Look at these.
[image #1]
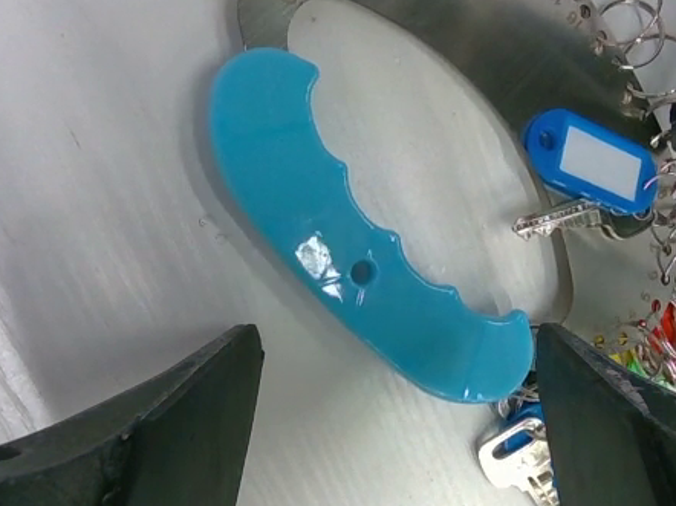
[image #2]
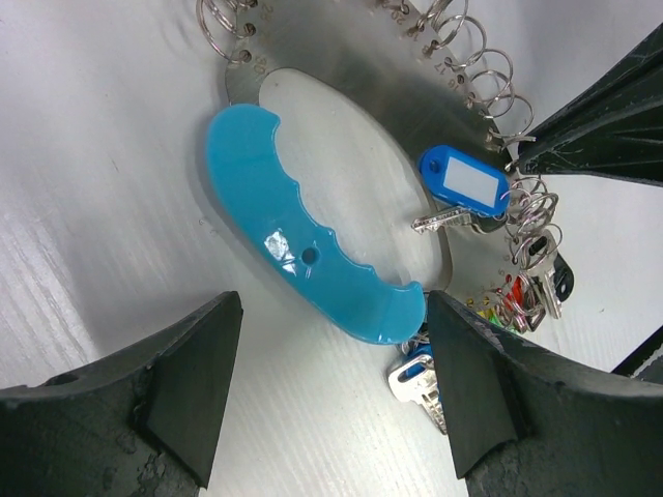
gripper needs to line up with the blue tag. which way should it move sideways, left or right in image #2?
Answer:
right
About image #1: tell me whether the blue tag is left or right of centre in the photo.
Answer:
right
